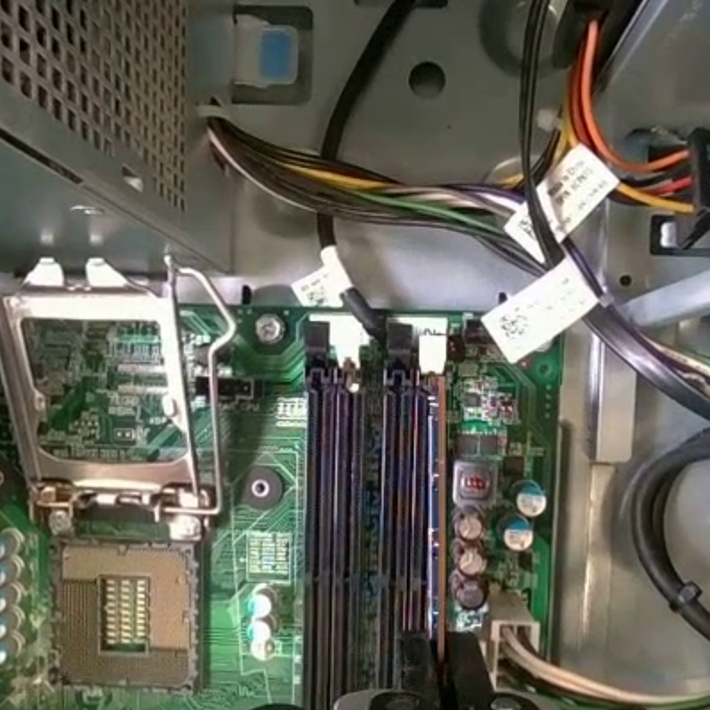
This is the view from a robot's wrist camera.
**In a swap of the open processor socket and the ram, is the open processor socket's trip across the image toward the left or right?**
right

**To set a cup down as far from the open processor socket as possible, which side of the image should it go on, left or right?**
right

